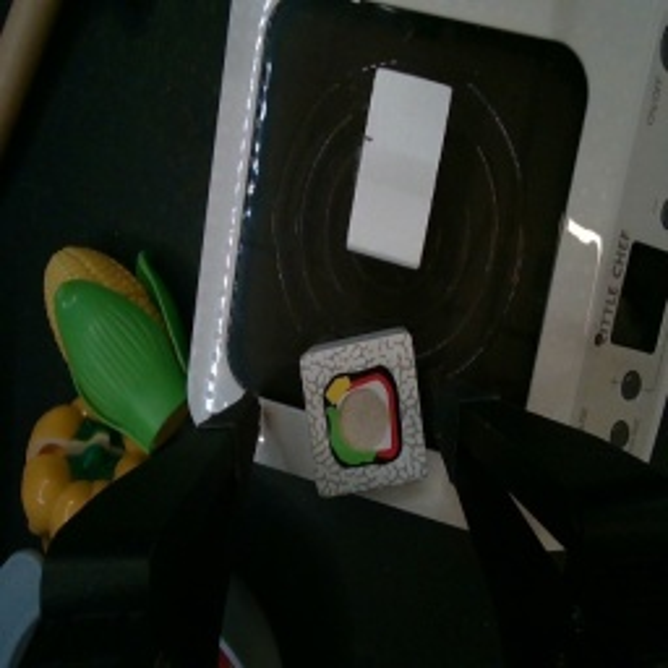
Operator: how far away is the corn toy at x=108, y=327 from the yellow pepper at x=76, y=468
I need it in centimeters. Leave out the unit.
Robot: 4.6
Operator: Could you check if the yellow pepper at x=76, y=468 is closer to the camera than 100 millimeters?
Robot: No
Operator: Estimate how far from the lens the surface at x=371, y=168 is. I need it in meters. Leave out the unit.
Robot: 0.114
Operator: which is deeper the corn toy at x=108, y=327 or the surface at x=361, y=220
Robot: corn toy at x=108, y=327
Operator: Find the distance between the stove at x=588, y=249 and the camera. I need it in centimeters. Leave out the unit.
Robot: 14.2
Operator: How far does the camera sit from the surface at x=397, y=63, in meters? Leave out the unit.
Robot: 0.146
